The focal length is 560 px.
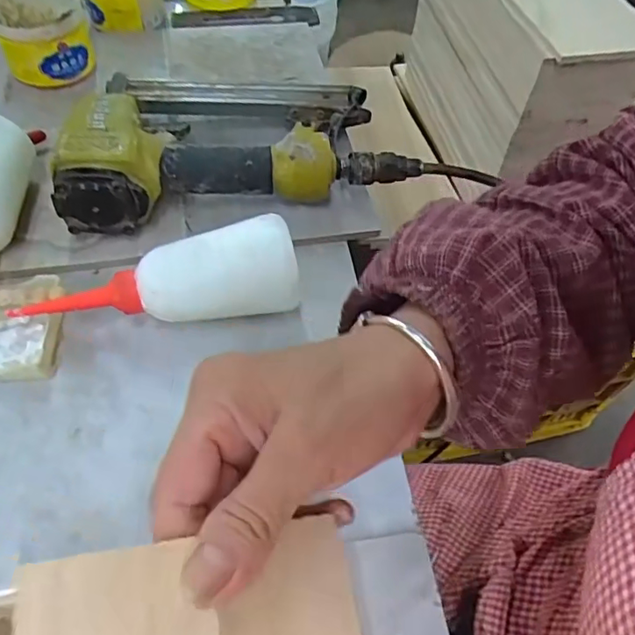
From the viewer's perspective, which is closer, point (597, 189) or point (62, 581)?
point (62, 581)

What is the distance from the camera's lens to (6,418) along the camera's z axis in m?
0.345

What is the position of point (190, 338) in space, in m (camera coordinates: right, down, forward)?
(-0.084, 0.014, 0.374)

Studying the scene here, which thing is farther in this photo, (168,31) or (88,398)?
(168,31)

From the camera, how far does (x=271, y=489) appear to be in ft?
0.563

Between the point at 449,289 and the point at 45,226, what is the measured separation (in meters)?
0.317

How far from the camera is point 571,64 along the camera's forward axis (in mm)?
432

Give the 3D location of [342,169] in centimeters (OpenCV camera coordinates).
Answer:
(1.9, -11.4, 43.2)

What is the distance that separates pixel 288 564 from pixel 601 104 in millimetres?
460

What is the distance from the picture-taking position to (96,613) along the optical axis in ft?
0.529

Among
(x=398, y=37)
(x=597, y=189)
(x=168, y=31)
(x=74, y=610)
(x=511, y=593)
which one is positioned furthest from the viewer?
(x=398, y=37)

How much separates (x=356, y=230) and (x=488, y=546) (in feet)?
0.784

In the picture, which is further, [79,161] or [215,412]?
[79,161]

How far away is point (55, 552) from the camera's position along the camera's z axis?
0.988 feet

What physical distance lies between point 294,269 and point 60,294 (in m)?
0.154

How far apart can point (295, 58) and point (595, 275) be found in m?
0.426

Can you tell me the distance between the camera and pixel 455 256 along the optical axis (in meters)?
0.223

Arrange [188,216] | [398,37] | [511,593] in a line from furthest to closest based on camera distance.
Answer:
[398,37], [188,216], [511,593]

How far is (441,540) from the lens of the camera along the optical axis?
0.369m

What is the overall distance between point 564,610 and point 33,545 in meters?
0.272

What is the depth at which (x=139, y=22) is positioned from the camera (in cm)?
55.9

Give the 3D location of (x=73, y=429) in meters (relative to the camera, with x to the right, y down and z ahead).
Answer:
(-0.148, 0.068, 0.341)

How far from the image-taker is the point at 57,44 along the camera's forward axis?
0.475 m
